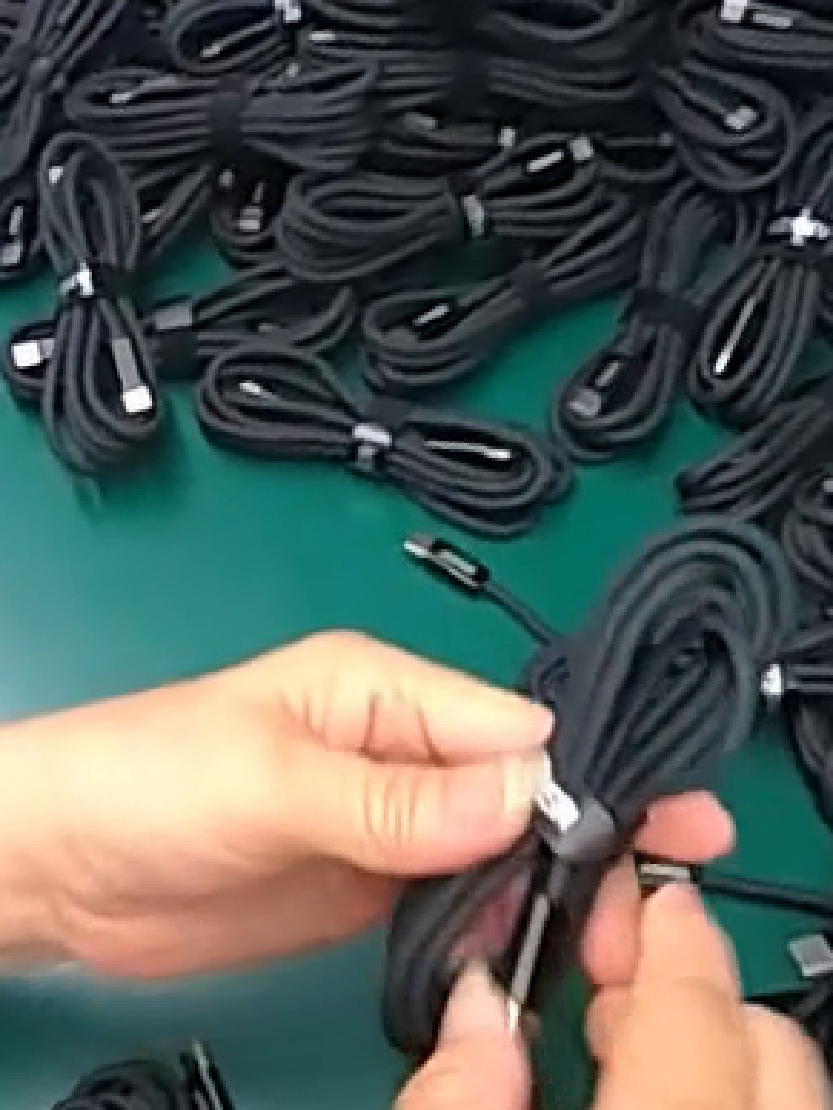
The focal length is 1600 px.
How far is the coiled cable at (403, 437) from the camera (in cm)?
49.4
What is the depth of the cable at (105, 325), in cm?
50.9
